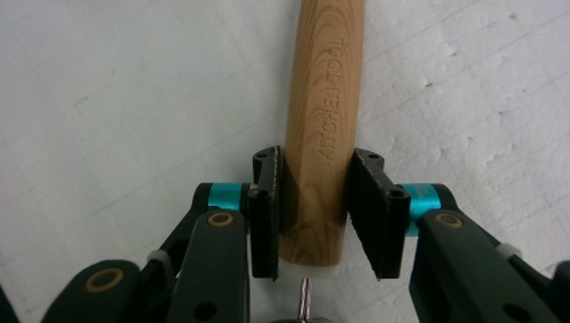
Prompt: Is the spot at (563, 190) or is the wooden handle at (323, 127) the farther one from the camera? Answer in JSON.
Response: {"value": "spot at (563, 190)"}

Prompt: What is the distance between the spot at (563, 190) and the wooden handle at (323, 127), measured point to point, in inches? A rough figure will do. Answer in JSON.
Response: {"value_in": 4}

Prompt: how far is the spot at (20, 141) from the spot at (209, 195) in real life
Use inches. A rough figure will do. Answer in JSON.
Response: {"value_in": 4}

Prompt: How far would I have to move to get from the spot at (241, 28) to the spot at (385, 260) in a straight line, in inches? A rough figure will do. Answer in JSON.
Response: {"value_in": 4}

